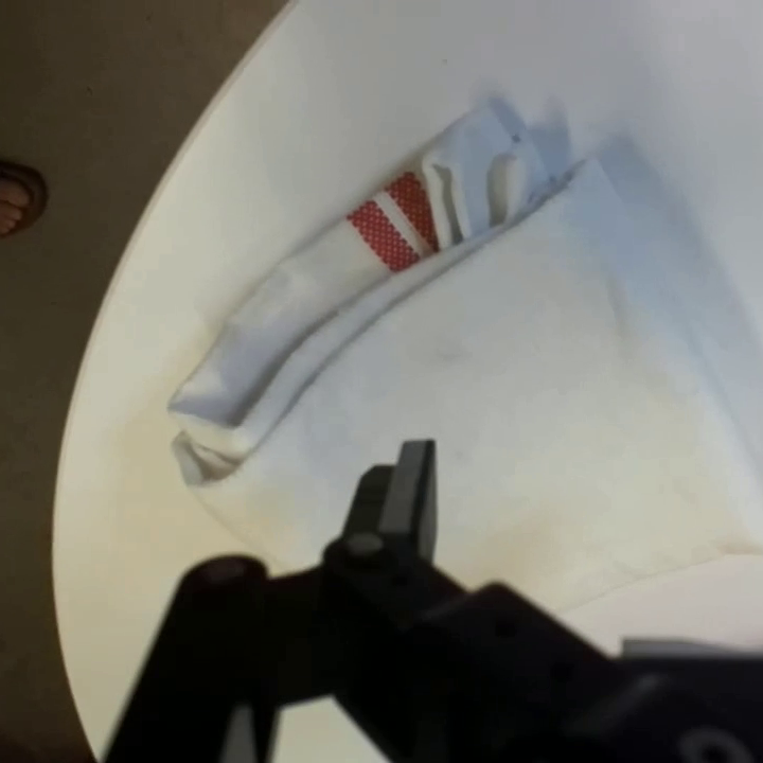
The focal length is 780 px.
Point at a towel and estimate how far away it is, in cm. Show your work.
Position in the image: (519, 351)
Opposite edges: (182, 467), (709, 325)
Size in pixels = sqrt((709 - 182)^2 + (467 - 325)^2) = 546 px
Actual size ≈ 20.9 cm
Depth = focal length * actual size / size in pixels = 780 * 20.9 / 546 = 29.9 cm
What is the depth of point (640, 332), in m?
0.273
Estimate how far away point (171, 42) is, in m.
0.944
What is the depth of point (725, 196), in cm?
25.2
